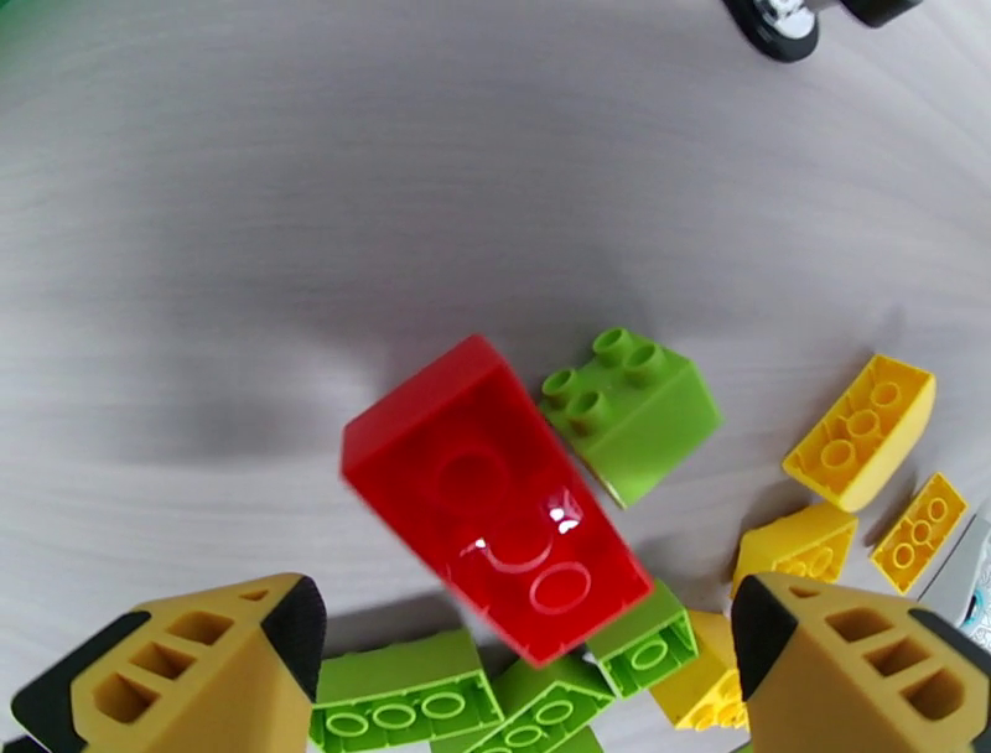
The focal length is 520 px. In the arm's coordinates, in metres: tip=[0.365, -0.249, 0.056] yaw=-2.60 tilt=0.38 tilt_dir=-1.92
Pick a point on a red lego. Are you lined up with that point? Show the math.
Red lego: at (456, 458)
Where the gripper would land: (515, 617)
Gap right in the picture ~ -0.010 m
Gap up in the picture ~ 0.036 m
Picture right, in the arm's axes = (cos(yaw), sin(yaw)) = (cos(-2.60), sin(-2.60)) = (-0.857, -0.516)
Picture up, in the arm's axes = (-sin(yaw), cos(yaw)) = (0.516, -0.857)
Move = gap right * picture right + gap up * picture up = -0.010 * (-0.857, -0.516) + 0.036 * (0.516, -0.857) = (0.027, -0.026) m
Goal = tip + move = (0.365, -0.249) + (0.027, -0.026) = (0.392, -0.275) m
Distance to move = sqrt(0.027**2 + (-0.026)**2) = 0.037 m
Lined up (within 0.02 m)? 0.037 >= 0.02, so no
